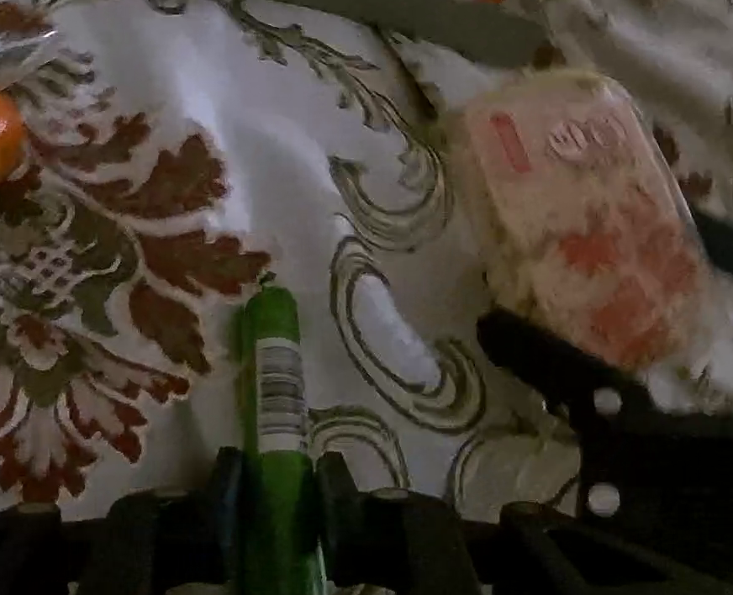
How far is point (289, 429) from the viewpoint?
145 millimetres

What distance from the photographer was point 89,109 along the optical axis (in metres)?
0.200

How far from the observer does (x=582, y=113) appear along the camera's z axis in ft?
0.641

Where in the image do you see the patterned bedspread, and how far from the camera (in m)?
[123,71], 0.216 m

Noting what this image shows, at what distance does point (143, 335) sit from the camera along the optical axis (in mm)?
162

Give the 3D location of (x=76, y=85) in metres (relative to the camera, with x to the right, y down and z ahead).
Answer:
(-0.104, -0.080, 0.202)

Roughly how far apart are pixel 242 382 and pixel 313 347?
0.091 feet

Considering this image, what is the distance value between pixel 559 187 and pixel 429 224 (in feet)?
0.229

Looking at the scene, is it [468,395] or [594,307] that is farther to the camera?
[468,395]

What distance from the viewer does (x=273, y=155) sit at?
0.228 m

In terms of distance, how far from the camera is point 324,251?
213 mm

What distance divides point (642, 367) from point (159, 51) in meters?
0.210

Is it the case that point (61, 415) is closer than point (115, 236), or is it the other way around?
point (61, 415)

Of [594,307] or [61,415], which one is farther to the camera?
[594,307]

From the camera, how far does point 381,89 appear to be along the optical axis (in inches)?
11.13

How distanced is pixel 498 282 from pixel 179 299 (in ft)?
0.312

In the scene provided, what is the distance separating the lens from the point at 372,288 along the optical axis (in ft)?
0.696

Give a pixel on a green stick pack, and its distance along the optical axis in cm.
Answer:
[271,374], 15.8 cm

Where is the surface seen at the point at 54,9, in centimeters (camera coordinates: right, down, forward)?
(-12.4, -12.1, 21.3)
